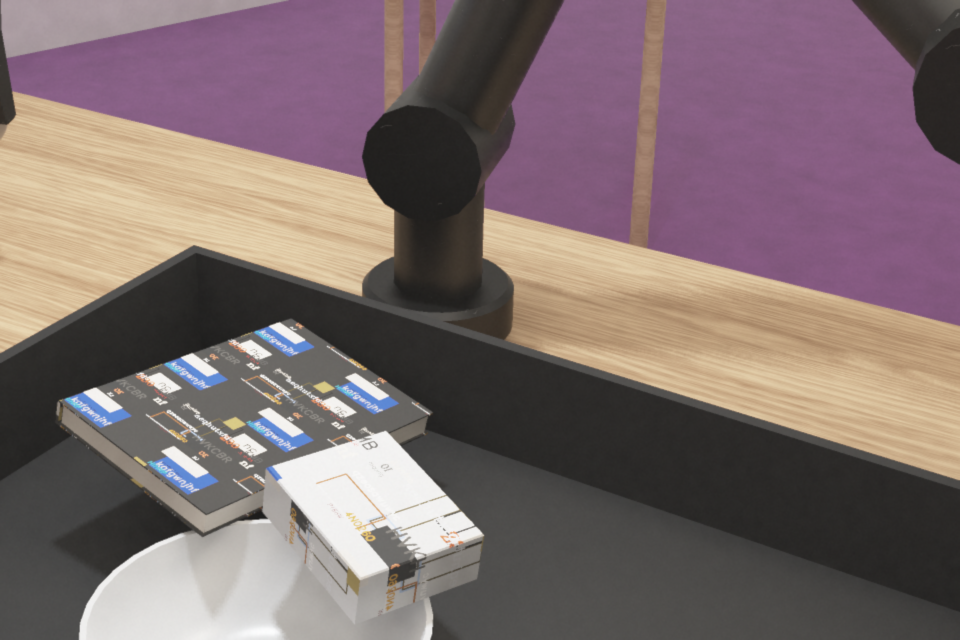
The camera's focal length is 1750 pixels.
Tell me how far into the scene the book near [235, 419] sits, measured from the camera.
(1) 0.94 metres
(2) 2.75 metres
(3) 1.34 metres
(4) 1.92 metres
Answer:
(1)
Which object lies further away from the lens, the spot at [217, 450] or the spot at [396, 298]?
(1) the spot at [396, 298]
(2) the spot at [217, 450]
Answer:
(1)
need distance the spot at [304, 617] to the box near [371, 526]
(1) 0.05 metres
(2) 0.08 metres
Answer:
(2)
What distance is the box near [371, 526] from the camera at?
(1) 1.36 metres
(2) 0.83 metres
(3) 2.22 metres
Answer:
(2)
